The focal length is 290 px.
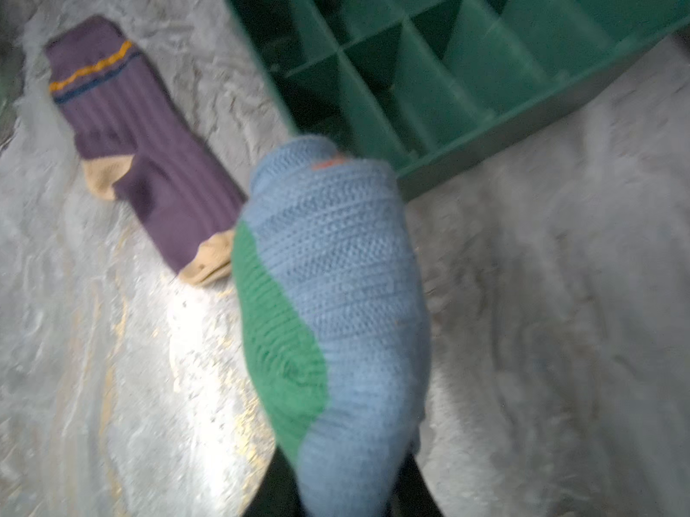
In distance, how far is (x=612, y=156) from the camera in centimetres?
27.2

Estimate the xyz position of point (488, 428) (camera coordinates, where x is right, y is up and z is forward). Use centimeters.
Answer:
(10.7, -11.9, 22.1)

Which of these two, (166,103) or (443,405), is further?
(166,103)

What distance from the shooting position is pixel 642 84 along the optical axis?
0.947ft

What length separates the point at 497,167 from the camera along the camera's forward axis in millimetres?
272

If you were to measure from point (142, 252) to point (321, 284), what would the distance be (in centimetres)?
27.0

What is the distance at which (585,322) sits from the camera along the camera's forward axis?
9.36 inches

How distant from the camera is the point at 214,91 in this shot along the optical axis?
0.301 metres

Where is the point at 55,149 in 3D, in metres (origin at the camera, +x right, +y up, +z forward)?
(-0.298, 0.105, 0.290)

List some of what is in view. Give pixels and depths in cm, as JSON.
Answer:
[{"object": "blue sock", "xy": [334, 313], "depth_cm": 6.1}]

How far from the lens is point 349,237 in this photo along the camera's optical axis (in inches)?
2.46

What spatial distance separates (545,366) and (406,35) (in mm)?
277

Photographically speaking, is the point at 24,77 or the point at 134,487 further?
the point at 24,77

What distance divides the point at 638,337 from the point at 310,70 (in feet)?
1.078

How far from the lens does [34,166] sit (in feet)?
0.938

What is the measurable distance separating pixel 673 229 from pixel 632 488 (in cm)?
19.5

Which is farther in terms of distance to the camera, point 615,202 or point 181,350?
point 615,202

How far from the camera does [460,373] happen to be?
231 millimetres
